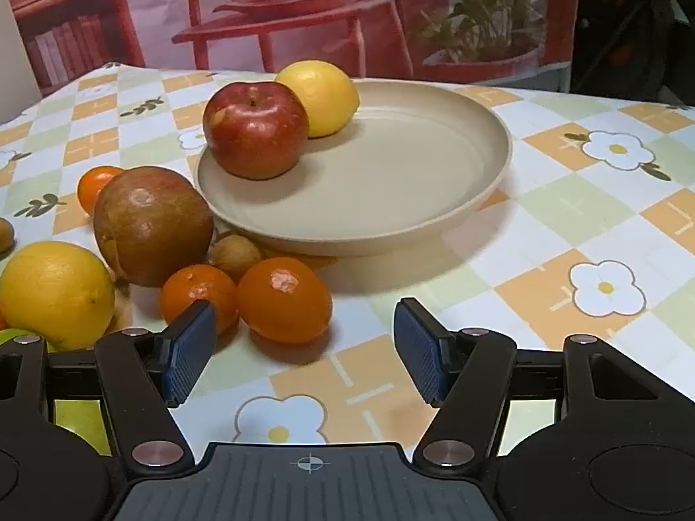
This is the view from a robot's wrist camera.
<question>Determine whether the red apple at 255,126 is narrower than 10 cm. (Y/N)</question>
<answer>Y.</answer>
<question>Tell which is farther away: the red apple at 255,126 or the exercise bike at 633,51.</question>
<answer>The exercise bike.</answer>
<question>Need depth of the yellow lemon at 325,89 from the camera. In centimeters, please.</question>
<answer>33.7 cm.</answer>
